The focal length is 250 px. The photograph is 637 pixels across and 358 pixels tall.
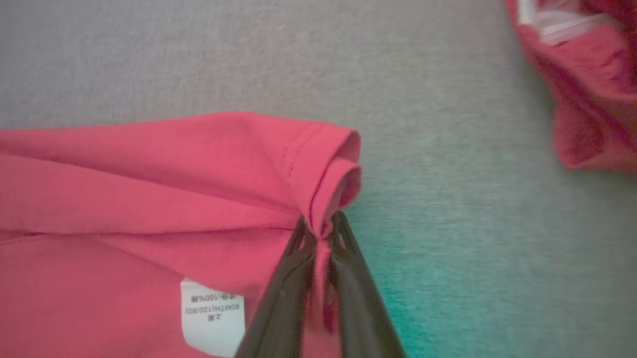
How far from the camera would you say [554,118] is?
117 millimetres

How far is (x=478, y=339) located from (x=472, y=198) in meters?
0.061

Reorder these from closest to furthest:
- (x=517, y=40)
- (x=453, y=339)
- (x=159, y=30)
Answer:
1. (x=453, y=339)
2. (x=517, y=40)
3. (x=159, y=30)

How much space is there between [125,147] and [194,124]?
0.119 ft

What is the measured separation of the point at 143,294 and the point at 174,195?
49mm

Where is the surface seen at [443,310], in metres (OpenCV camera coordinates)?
(0.054, 0.049, 0.105)

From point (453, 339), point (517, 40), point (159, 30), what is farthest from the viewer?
point (159, 30)

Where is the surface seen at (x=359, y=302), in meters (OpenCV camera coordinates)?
(0.010, 0.026, 0.062)

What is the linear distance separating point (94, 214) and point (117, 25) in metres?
0.136

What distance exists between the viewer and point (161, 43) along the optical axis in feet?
0.485

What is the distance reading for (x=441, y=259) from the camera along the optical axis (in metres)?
0.109

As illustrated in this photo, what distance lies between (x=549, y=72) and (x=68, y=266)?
10.00 inches

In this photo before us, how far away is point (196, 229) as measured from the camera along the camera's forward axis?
0.348 feet

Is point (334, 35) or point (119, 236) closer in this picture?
point (119, 236)

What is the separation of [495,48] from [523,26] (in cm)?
1.9

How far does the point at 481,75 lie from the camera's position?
4.92 inches

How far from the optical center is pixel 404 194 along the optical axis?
11.5cm

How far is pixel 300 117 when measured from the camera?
12.6 cm

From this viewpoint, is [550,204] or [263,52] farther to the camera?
[263,52]

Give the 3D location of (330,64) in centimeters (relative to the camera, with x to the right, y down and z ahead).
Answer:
(0.6, -7.3, 13.3)

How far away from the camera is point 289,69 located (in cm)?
13.4

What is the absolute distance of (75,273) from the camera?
0.390 feet

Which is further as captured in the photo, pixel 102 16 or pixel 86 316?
pixel 102 16
